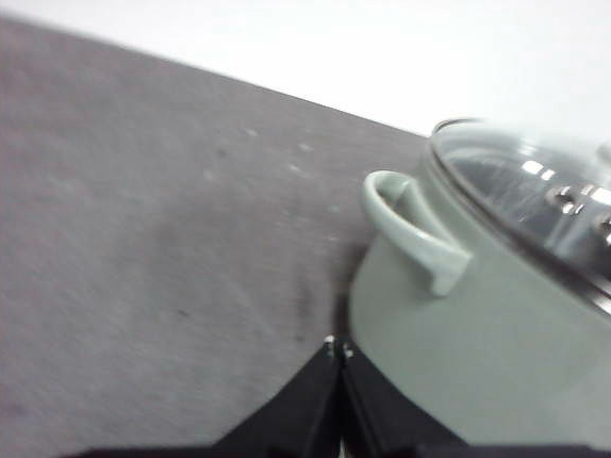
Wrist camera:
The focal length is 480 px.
Question: Forward distance along the approach axis, fingertips to the pot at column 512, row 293?
(A) 0.06 meters
(B) 0.04 meters
(C) 0.10 meters
Answer: A

Question: Sideways, where's the pot compared to the fingertips?
(A) right: 0.07 meters
(B) left: 0.07 meters
Answer: A

